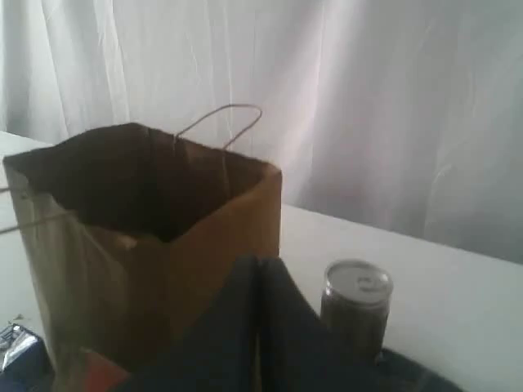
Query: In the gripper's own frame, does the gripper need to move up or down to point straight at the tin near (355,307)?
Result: down
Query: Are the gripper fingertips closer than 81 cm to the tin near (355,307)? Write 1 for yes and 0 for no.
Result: 1
